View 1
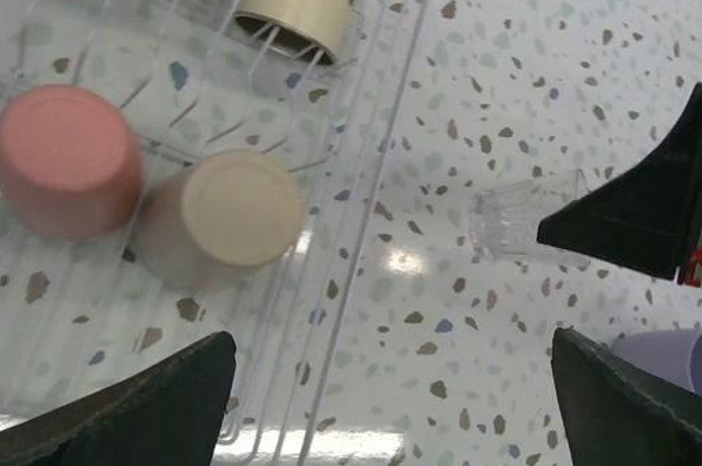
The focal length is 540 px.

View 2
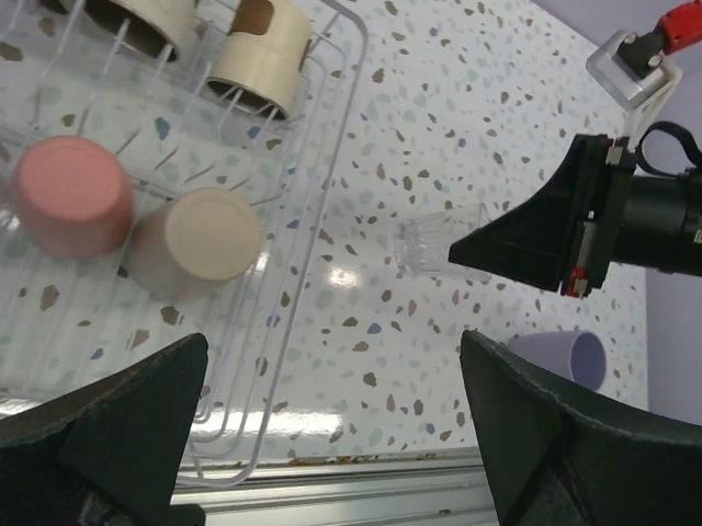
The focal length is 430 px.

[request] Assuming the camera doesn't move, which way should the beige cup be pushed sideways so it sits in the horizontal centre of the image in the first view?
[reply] Right.
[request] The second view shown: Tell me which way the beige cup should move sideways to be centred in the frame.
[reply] Right.
